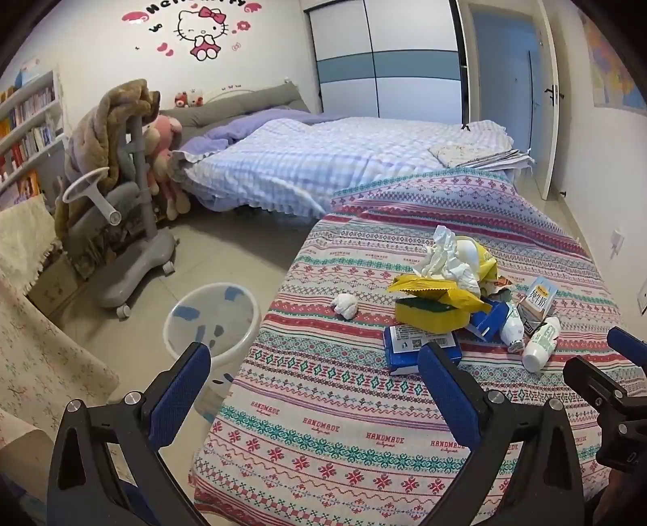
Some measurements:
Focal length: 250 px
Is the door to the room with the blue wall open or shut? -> The door is open.
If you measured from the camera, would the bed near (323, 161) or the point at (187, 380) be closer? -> The point at (187, 380)
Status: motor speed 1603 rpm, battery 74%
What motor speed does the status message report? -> 1603 rpm
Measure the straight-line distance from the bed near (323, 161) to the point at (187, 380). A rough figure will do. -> About 72 centimeters
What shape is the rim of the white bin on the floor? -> The bin's rim is round.
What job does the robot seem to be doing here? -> Clearing clutter off a cloth-covered table
